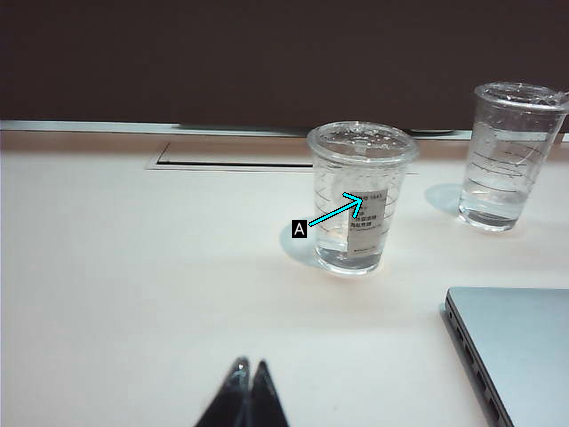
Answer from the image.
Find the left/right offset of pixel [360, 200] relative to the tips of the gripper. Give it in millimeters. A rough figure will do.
63 mm to the right
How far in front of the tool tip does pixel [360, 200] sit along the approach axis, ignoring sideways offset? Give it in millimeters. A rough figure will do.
approximately 232 mm
